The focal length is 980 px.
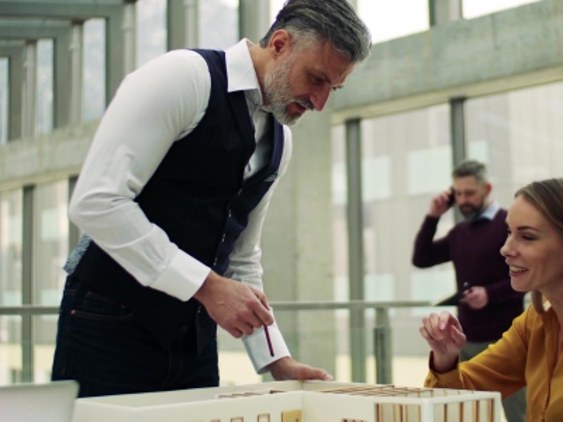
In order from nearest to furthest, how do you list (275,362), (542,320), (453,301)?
(275,362) → (542,320) → (453,301)

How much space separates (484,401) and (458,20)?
20.0 ft

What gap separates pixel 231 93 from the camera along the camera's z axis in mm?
1726

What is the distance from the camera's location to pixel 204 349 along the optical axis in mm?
1757

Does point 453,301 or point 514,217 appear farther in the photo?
point 453,301

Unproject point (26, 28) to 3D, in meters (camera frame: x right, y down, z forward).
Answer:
(-3.01, -2.15, 11.71)

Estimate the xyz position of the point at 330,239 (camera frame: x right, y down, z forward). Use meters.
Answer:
(0.40, 0.24, 8.12)

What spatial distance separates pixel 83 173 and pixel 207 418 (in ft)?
1.95

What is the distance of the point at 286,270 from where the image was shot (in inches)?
316

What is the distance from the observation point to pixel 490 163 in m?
7.10

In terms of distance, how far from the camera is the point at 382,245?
7.91 meters

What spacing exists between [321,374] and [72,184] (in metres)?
10.4

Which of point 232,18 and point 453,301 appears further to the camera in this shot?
point 232,18

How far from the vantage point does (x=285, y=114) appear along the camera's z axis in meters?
1.79

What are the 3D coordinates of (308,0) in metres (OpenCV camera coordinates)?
(0.05, -0.36, 1.70)

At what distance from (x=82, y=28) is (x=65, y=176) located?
5.74ft

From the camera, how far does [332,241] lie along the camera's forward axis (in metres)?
8.16

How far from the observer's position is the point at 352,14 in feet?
5.52

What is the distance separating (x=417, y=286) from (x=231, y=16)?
336 centimetres

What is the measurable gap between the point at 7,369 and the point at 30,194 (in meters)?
8.12

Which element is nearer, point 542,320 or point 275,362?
point 275,362

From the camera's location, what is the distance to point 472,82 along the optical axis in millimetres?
6773

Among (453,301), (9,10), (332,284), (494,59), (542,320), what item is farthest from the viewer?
(9,10)
